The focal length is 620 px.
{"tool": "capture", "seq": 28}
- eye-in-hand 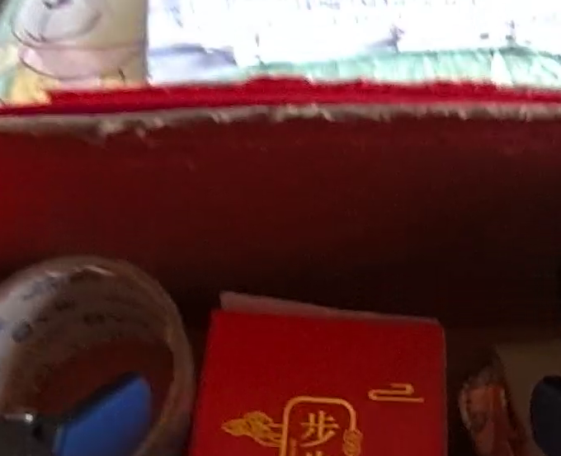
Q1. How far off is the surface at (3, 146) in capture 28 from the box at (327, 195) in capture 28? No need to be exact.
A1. roughly 4 inches

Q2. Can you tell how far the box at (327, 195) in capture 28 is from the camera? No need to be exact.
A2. roughly 7 inches

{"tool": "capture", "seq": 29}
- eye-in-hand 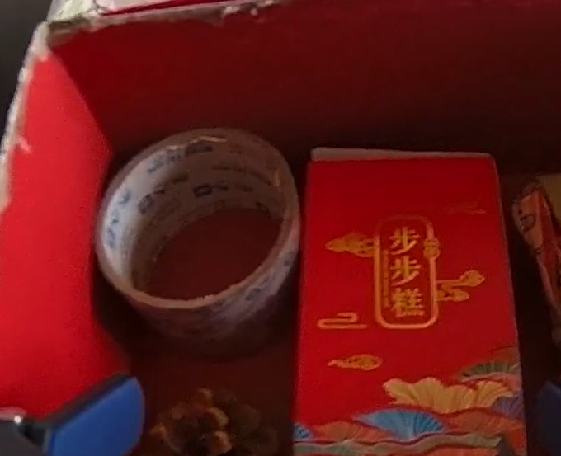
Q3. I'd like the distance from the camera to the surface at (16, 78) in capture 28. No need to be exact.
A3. roughly 14 inches

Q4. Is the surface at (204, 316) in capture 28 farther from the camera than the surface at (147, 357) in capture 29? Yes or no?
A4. no

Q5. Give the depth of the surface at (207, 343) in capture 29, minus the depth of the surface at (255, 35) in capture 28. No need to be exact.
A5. -4 inches

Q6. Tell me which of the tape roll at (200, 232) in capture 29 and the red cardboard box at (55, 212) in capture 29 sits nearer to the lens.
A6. the red cardboard box

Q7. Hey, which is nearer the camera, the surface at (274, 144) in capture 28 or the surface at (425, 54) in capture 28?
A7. the surface at (274, 144) in capture 28

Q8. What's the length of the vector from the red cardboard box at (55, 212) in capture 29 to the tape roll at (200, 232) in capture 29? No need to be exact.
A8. roughly 4 inches

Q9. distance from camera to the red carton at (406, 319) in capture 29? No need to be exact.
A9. roughly 9 inches

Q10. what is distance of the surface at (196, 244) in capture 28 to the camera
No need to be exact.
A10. roughly 8 inches

